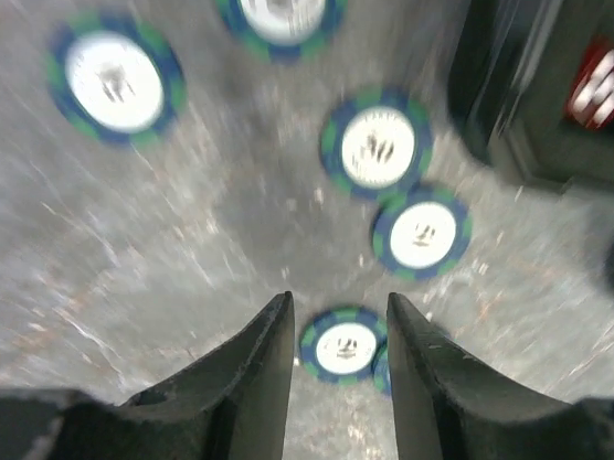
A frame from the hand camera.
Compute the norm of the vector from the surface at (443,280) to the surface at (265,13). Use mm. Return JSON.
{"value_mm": 122}

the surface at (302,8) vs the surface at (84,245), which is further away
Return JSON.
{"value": "surface at (84,245)"}

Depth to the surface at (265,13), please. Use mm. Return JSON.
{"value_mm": 148}

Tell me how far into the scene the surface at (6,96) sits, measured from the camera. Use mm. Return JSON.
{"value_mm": 156}

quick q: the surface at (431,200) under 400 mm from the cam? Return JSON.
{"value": true}

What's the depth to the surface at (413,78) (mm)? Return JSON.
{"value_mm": 162}

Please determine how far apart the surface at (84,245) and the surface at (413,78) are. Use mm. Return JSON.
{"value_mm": 131}

